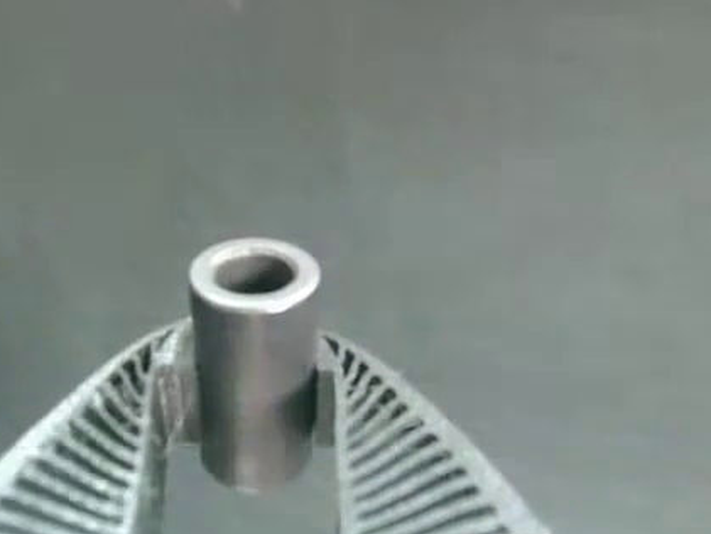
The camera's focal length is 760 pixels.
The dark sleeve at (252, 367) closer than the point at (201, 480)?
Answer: Yes
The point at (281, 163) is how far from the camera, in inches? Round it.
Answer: The point at (281, 163) lies at roughly 11 in from the camera.
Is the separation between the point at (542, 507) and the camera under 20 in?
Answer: Yes
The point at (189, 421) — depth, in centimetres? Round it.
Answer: Seen from the camera, the point at (189, 421) lies at a depth of 12 cm.
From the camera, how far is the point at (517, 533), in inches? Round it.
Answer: Measured from the camera, the point at (517, 533) is 3 in away.
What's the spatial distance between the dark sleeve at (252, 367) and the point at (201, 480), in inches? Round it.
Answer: As the crow flies, the dark sleeve at (252, 367) to the point at (201, 480) is 5 in.
